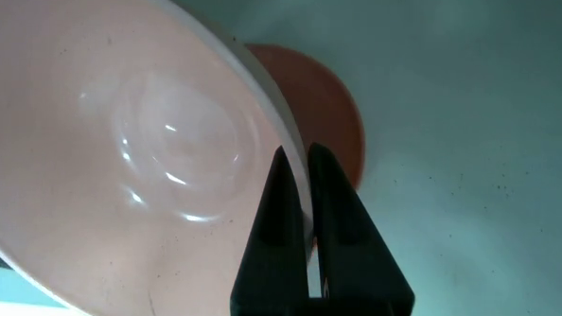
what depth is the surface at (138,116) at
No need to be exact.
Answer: 6 inches
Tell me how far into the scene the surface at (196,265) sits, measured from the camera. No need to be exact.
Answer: 6 inches
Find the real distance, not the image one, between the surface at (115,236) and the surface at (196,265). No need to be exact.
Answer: 2 inches
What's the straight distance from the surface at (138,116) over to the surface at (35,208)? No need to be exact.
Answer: 3 inches
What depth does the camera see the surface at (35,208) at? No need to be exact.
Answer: 6 inches
